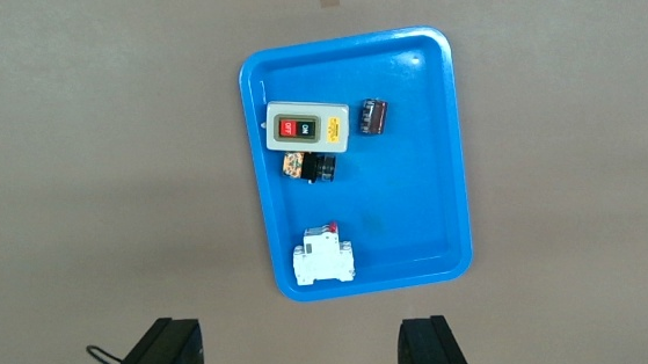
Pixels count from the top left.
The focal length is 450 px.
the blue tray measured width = 0.261m
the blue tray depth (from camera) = 0.611m
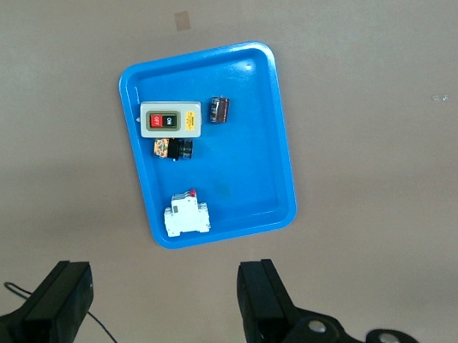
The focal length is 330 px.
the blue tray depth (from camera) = 0.613m
